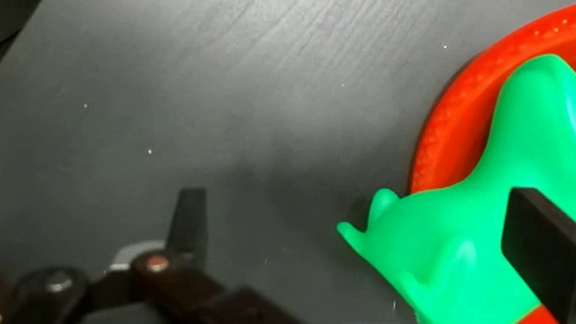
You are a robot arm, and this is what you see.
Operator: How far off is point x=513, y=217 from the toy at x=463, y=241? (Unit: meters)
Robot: around 0.067m
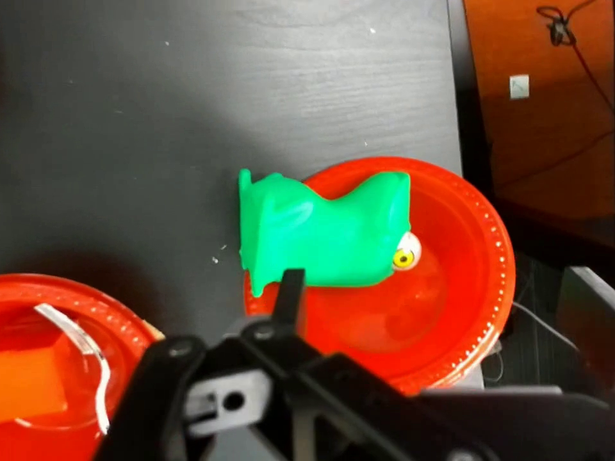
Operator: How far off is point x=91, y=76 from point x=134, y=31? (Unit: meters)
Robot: around 0.041m
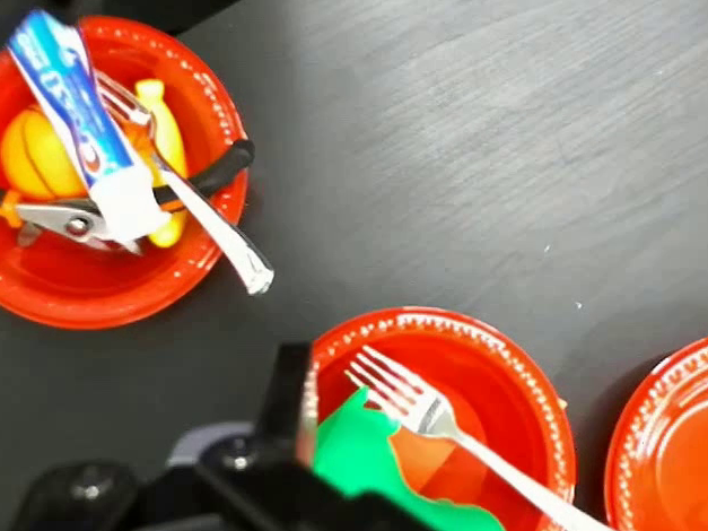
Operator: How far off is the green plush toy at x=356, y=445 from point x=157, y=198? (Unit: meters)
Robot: around 0.170m
